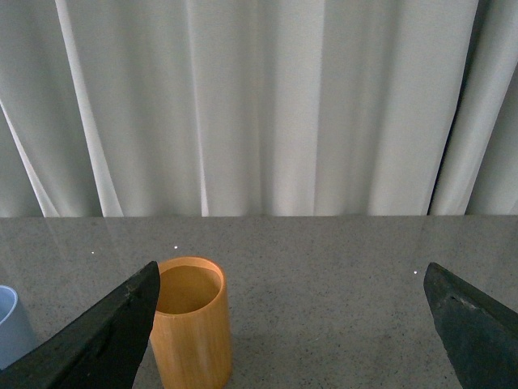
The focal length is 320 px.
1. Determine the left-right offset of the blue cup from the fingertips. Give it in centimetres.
24.8 cm to the left
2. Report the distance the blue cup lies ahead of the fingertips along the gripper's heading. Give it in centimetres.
approximately 13.0 cm
